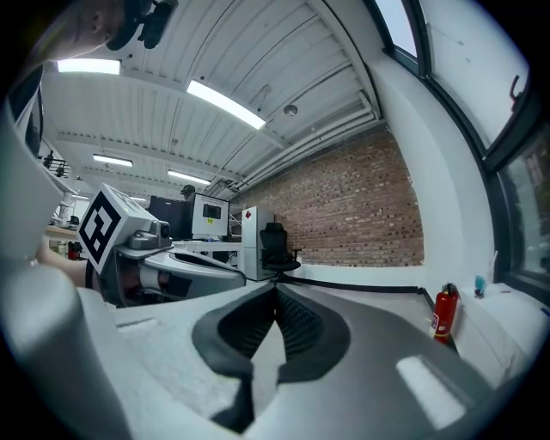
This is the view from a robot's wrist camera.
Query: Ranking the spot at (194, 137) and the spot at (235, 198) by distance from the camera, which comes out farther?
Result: The spot at (235, 198)
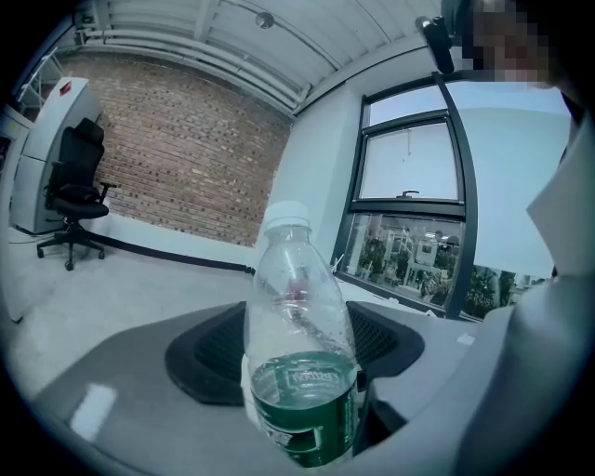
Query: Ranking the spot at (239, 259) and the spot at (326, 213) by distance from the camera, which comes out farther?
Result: The spot at (239, 259)
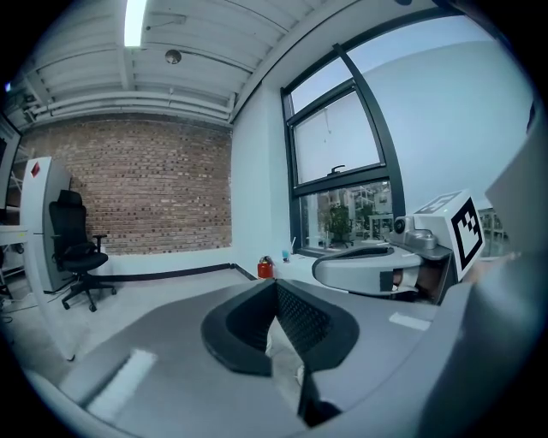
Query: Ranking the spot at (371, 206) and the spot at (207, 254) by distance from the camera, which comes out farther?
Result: The spot at (207, 254)
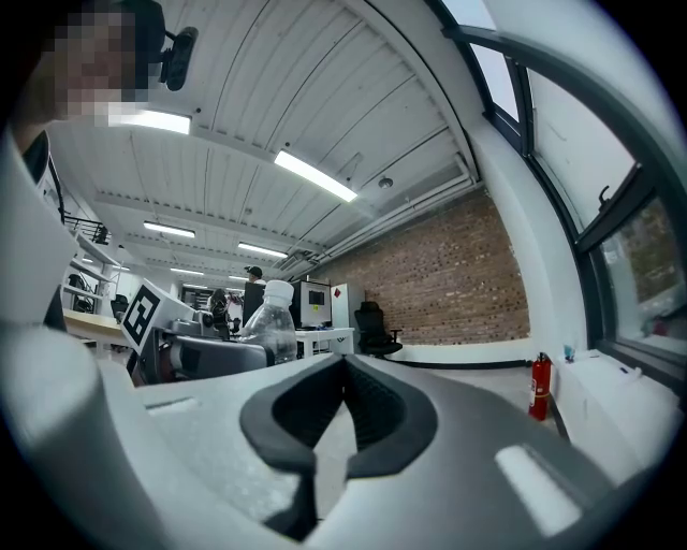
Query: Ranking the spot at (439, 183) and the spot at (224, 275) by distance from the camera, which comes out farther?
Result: The spot at (224, 275)
